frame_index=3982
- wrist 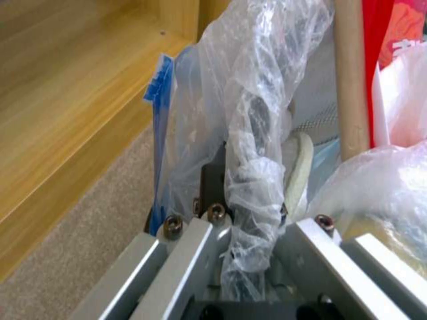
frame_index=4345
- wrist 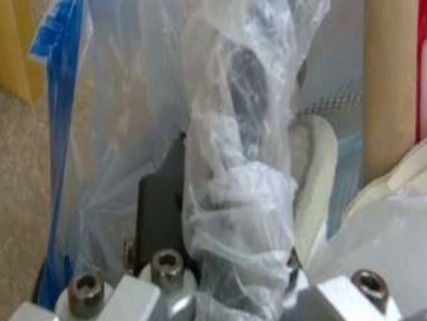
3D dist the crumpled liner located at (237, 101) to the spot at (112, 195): 3 inches
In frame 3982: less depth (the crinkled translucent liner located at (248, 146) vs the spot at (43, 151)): The crinkled translucent liner located at (248, 146)
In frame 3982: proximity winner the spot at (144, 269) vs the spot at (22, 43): The spot at (144, 269)
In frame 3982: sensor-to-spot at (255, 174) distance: 4 inches
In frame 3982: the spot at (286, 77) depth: 4 inches
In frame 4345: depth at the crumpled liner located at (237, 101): 4 inches
